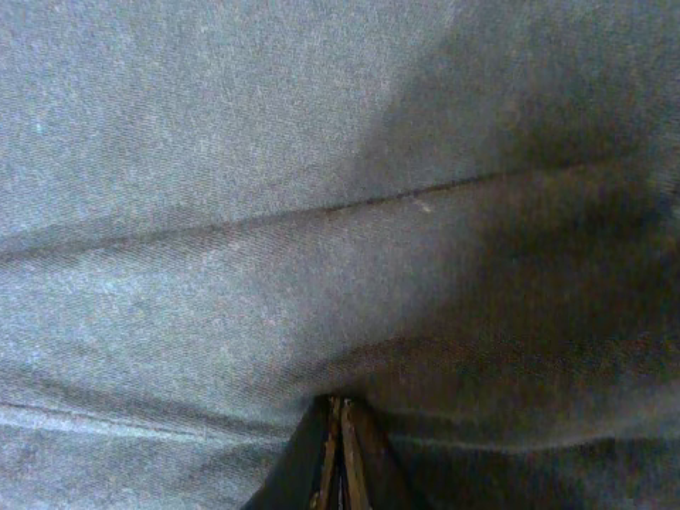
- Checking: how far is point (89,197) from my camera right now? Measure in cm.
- The camera is 10.4 centimeters from point (89,197).
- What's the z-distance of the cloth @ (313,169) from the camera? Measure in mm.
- Approximately 90 millimeters.
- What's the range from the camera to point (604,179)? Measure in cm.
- About 7.8 centimeters from the camera.
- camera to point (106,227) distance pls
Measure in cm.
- About 10.4 centimeters from the camera.
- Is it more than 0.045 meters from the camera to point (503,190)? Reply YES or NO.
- YES.
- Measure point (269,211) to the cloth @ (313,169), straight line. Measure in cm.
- Roughly 1.3 centimeters in a straight line.
